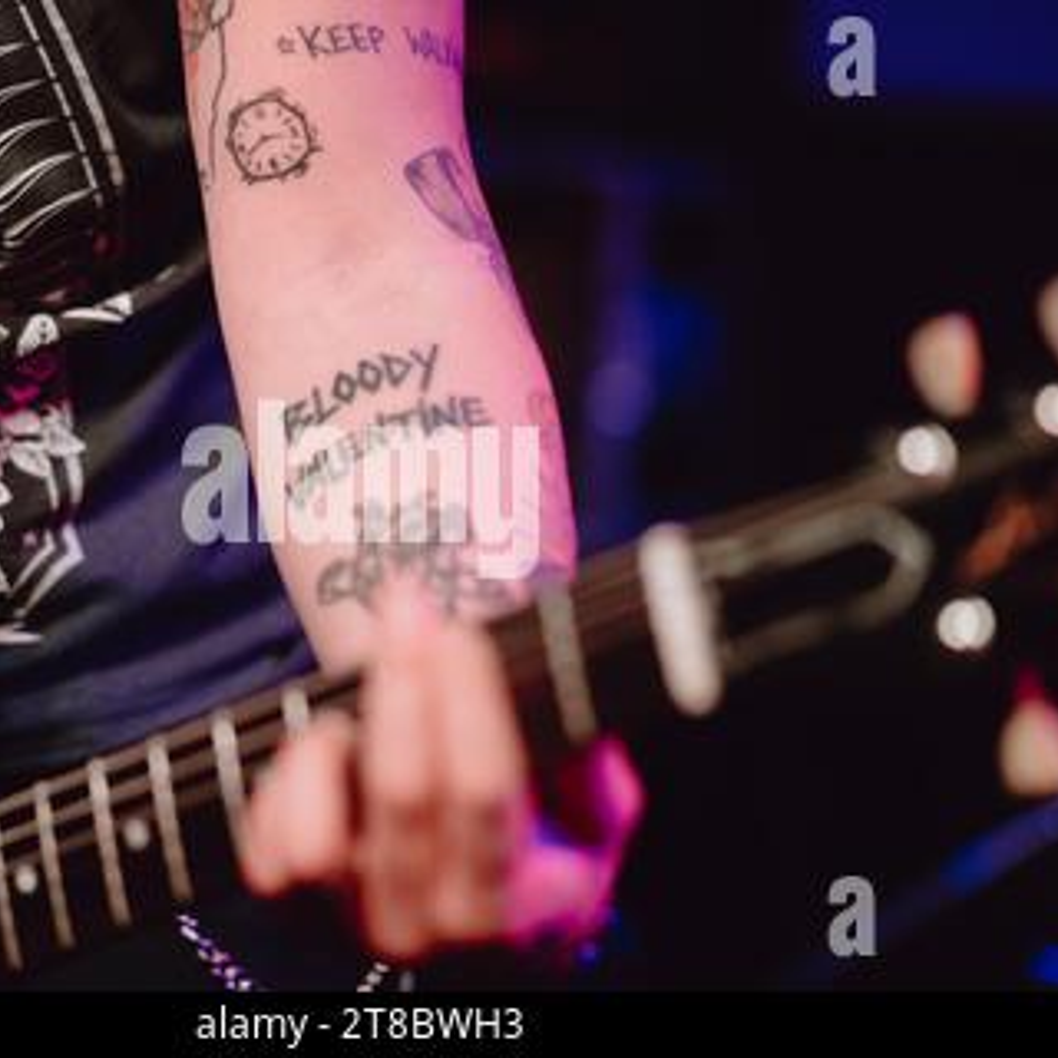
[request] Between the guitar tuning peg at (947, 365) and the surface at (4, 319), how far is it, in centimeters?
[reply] 52.6 centimeters
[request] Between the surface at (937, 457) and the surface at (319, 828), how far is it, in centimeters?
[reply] 26.5 centimeters
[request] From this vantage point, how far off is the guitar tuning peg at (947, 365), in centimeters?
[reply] 80.3 centimeters
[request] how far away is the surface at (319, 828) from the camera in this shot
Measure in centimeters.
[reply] 86.5 centimeters
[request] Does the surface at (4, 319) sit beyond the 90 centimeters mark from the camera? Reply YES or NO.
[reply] YES
